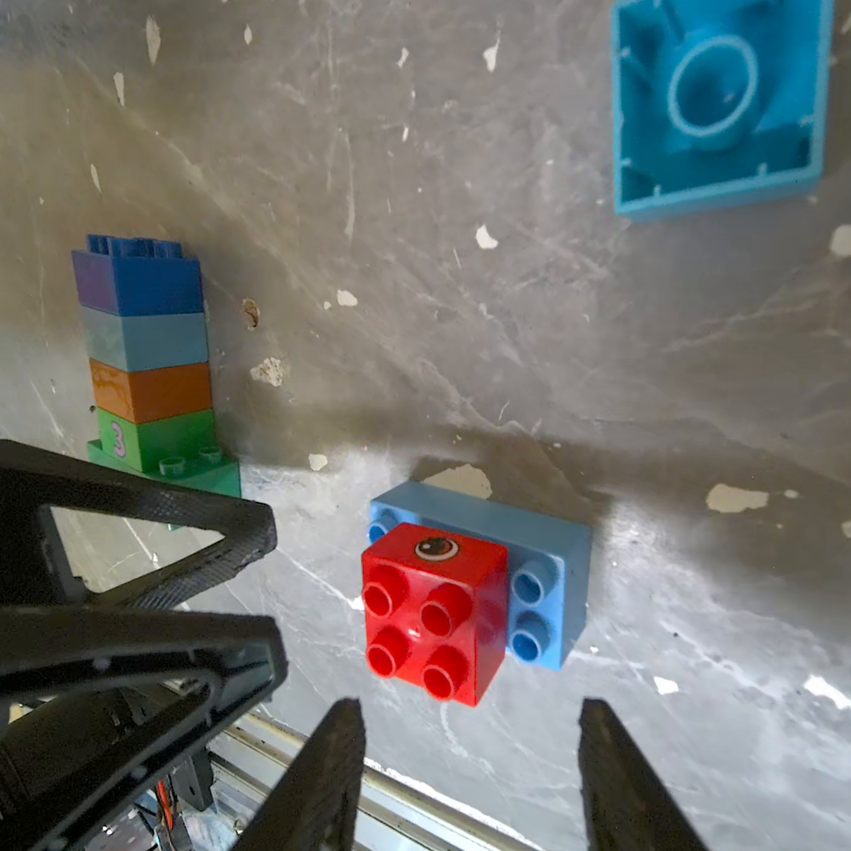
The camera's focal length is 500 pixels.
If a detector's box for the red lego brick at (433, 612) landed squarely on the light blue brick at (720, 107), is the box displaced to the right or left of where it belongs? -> right
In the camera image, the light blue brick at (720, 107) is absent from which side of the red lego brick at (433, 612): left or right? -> left
